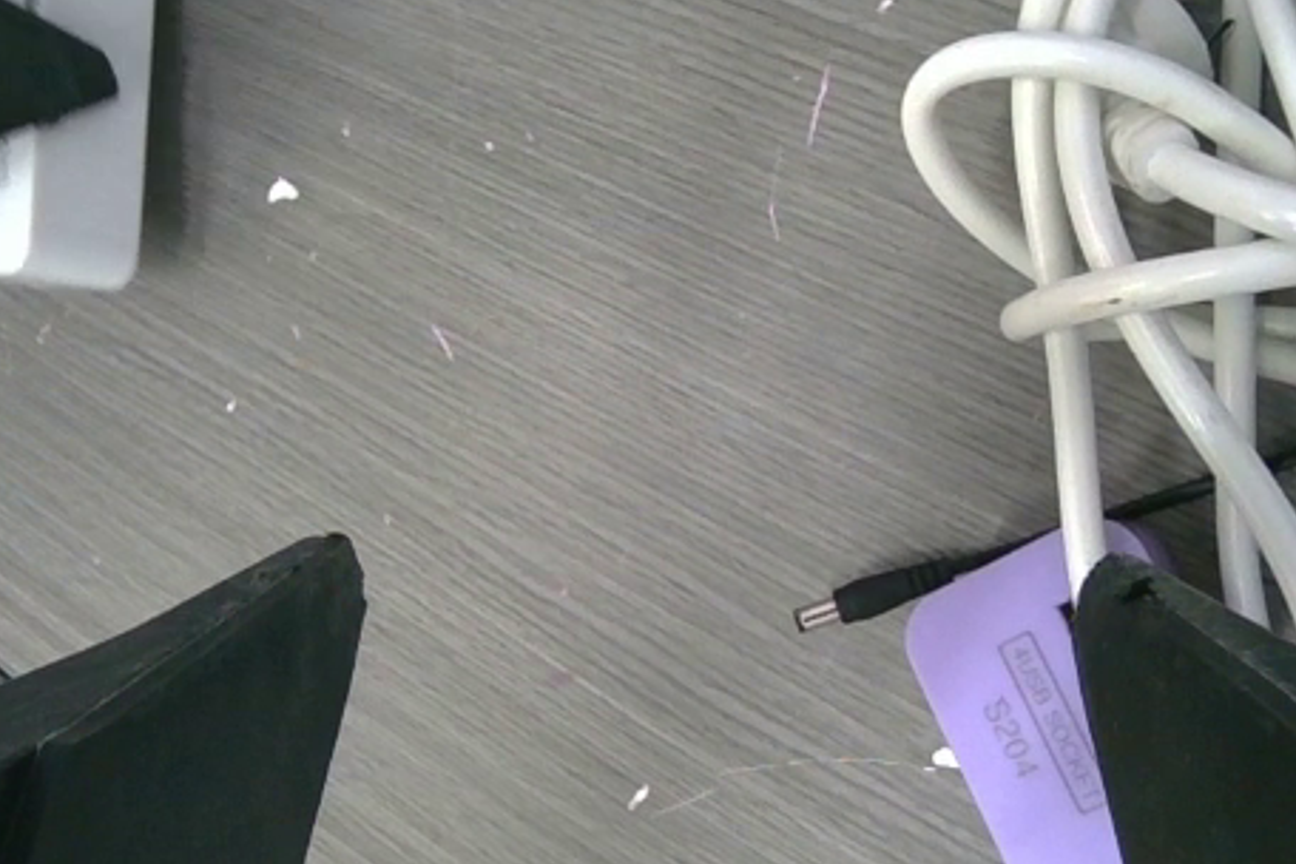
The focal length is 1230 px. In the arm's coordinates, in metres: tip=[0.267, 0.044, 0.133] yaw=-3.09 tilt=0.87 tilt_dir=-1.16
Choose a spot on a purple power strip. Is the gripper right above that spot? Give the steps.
Purple power strip: at (1010, 714)
Spot straight below the gripper: (944, 473)
Offset right in the picture ≈ 0.022 m
Offset up in the picture ≈ -0.040 m
Picture right, in the arm's axes = (cos(yaw), sin(yaw)) = (cos(-3.09), sin(-3.09)) = (-0.999, -0.052)
Picture up, in the arm's axes = (-sin(yaw), cos(yaw)) = (0.052, -0.999)
Move = offset right * picture right + offset up * picture up = 0.022 * (-0.999, -0.052) + (-0.040) * (0.052, -0.999) = (-0.024, 0.039) m
Goal = tip + move = (0.267, 0.044) + (-0.024, 0.039) = (0.243, 0.083) m
Distance to move = sqrt((-0.024)^2 + 0.039^2) = 0.046 m
Lined up (within 0.02 m)? 0.046 >= 0.02, so no
